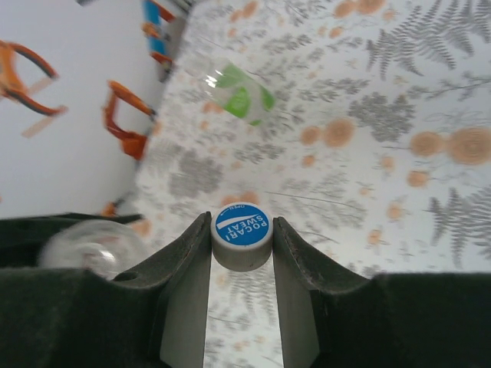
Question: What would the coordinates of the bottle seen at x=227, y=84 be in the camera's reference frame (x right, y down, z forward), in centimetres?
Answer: (-2.6, -13.0, 40.0)

